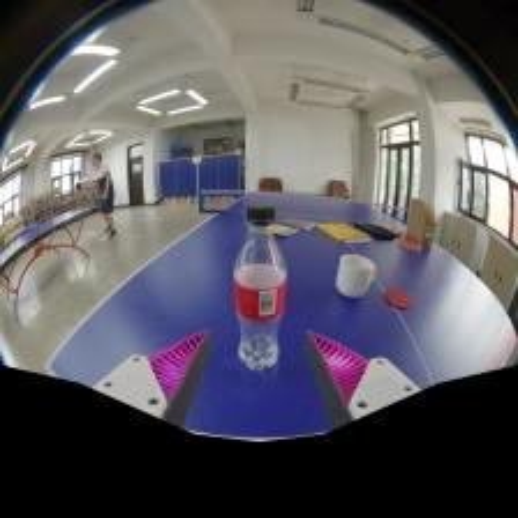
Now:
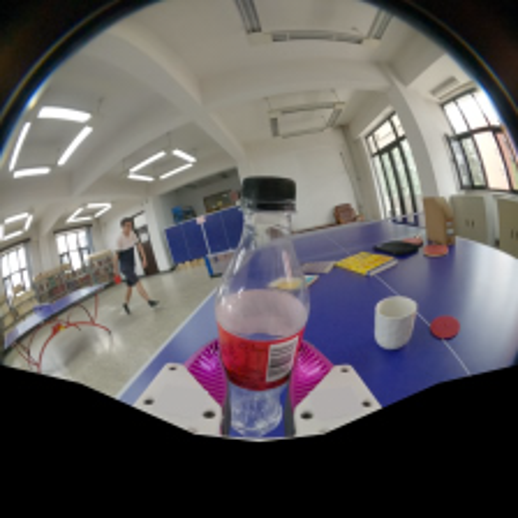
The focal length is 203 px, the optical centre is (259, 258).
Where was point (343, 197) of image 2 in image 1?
[341, 174]
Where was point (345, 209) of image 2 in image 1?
[340, 185]
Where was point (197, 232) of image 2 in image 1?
[190, 171]
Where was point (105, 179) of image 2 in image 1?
[113, 108]
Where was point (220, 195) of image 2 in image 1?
[222, 141]
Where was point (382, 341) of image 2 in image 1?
[341, 286]
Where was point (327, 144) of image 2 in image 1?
[340, 122]
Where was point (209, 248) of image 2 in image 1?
[198, 189]
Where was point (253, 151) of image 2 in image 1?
[266, 107]
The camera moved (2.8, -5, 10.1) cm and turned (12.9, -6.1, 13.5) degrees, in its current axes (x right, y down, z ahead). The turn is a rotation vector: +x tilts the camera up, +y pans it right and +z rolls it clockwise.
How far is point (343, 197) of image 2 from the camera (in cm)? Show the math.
Match in image 1: (341, 174)
Lens distortion: too large to triangulate
Depth ≈ 607.8 cm
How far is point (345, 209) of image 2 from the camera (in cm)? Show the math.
Match in image 1: (340, 185)
Lens distortion: too large to triangulate
Depth ≈ 585.1 cm
